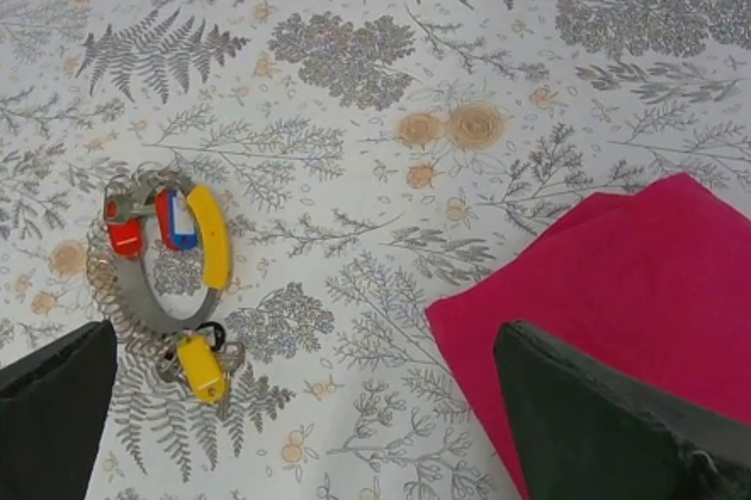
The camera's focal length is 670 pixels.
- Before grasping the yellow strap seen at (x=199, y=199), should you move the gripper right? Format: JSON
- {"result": false}
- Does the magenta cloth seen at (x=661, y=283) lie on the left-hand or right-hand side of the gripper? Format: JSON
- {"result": "right"}
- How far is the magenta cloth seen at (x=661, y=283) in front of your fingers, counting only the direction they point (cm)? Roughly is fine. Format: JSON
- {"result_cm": 15}
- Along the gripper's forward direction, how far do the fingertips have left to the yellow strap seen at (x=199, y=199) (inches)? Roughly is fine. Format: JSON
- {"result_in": 10}
